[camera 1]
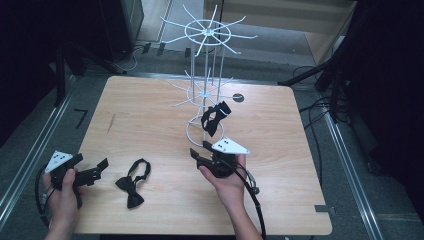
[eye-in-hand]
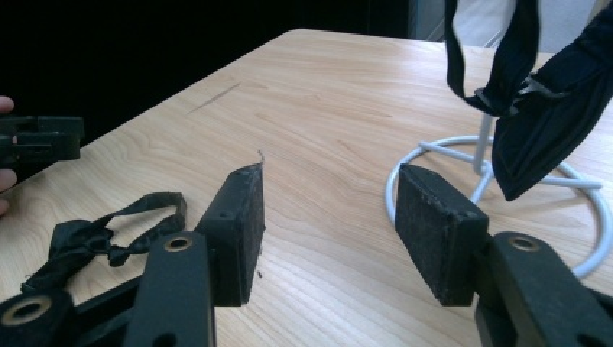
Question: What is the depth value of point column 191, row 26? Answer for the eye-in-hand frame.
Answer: 41.3 inches.

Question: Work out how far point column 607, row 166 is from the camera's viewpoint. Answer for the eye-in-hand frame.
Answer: 8.8 inches.

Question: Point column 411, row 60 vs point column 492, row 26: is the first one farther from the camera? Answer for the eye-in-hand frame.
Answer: No.

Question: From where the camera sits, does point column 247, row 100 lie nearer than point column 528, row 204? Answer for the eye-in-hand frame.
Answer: No.

